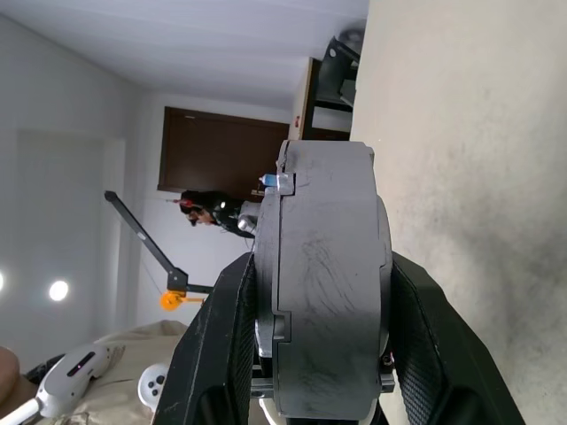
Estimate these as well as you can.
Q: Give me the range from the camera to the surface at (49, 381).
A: The depth is 48.3 centimetres.
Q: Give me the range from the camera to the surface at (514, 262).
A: The depth is 18.3 centimetres.
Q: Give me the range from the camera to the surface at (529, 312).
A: The depth is 16.8 centimetres.
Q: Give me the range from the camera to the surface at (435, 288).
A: The depth is 7.4 centimetres.
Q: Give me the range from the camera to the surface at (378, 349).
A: The depth is 7.9 centimetres.
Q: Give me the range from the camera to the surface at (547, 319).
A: The depth is 15.8 centimetres.
